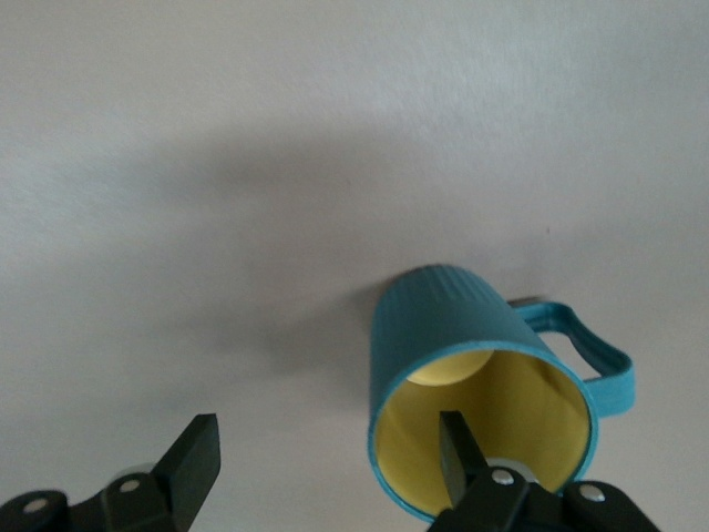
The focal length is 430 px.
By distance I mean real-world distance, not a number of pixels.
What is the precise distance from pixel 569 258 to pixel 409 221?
0.089 metres

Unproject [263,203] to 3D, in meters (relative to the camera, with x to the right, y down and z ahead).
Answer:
(-0.049, -0.034, 0.224)

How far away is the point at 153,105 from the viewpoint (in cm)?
21.1

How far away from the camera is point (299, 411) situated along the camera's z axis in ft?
0.863

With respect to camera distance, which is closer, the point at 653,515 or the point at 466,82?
the point at 466,82

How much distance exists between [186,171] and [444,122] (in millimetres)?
133

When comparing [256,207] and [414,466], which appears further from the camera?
[256,207]

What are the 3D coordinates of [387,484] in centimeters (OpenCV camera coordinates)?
(1.1, 8.1, 15.9)

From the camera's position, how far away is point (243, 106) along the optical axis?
0.210 m

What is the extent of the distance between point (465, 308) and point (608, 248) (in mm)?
102

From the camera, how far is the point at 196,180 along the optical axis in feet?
0.726

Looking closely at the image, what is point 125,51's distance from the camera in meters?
0.203

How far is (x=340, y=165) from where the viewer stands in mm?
217

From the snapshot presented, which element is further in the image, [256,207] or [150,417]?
[150,417]

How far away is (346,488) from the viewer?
0.280 metres

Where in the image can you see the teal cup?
[478, 354]

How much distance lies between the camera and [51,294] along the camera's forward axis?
0.243m

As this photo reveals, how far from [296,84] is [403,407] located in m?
0.169
